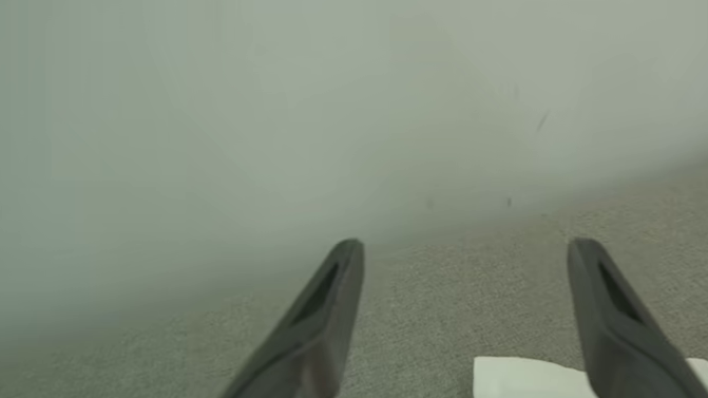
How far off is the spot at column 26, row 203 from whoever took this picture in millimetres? 392 millimeters.
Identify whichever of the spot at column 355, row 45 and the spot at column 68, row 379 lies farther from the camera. The spot at column 355, row 45.
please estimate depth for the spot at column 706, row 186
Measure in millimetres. 394 millimeters.
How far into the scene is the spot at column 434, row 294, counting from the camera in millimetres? 305 millimeters.
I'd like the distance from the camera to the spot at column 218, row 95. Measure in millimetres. 396 millimeters.
